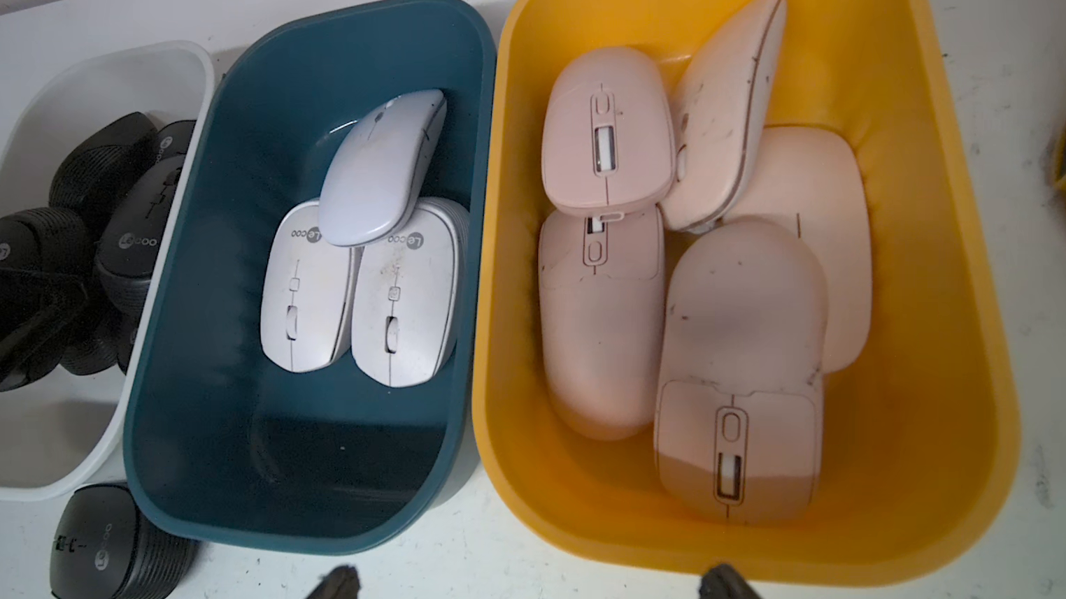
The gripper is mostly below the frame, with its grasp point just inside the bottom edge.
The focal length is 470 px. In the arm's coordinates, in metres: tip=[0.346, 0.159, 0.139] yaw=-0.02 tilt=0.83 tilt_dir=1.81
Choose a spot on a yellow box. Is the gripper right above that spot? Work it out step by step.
Yellow box: at (940, 270)
Spot straight below the gripper: (587, 556)
Error right in the image ≈ 0.120 m
Error up in the image ≈ 0.084 m
Image right, in the arm's axes = (cos(yaw), sin(yaw)) = (cos(-0.02), sin(-0.02)) = (1.000, -0.020)
Image up, in the arm's axes = (-sin(yaw), cos(yaw)) = (0.020, 1.000)
Move = error right · image right + error up · image up = 0.120 · (1.000, -0.020) + 0.084 · (0.020, 1.000) = (0.122, 0.082) m
Goal = tip + move = (0.346, 0.159) + (0.122, 0.082) = (0.468, 0.241) m
Length of the move = √(0.122² + 0.082²) = 0.147 m
Lined up (within 0.02 m)? 0.147 ≥ 0.02, so no
